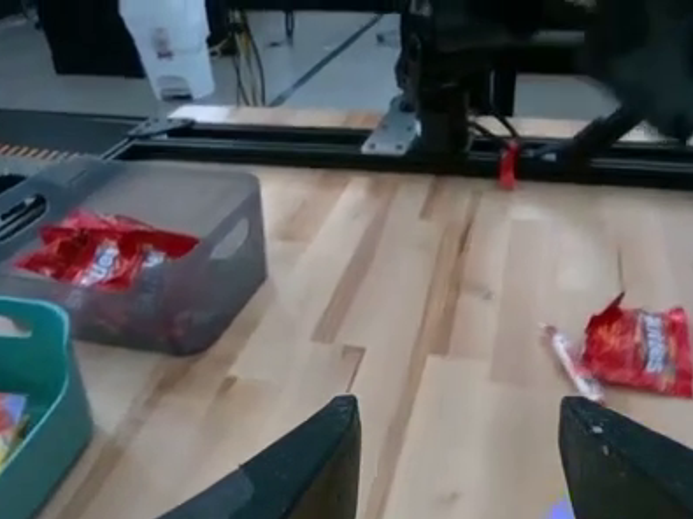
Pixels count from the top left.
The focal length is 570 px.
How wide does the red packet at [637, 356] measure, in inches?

Looks like 2.8 inches.

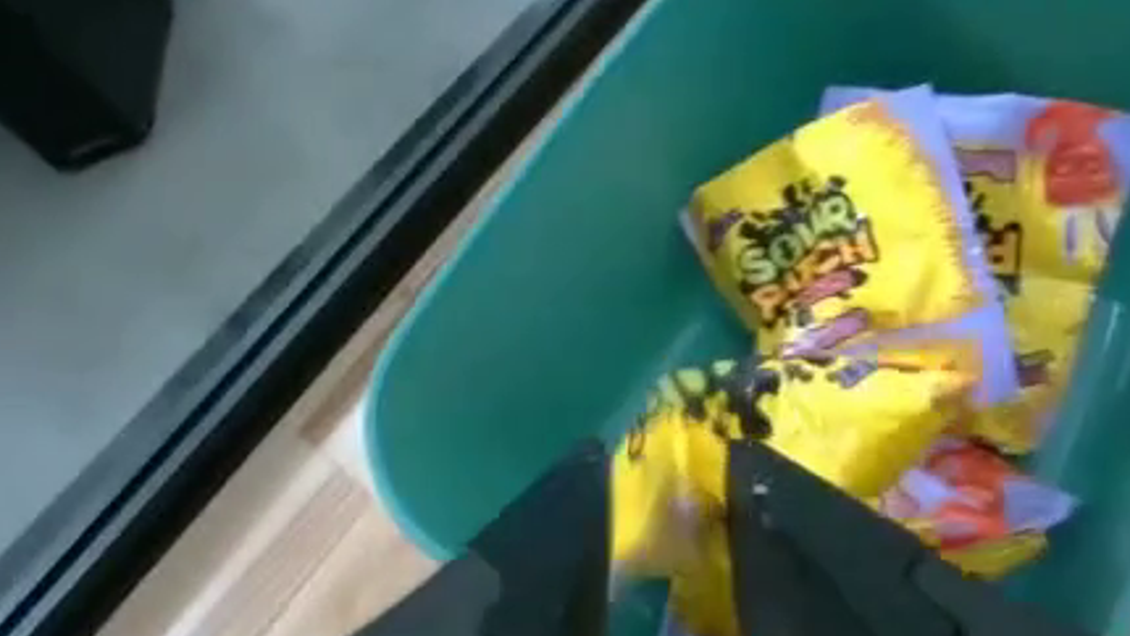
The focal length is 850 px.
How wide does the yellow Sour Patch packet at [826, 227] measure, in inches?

Looks like 2.3 inches.

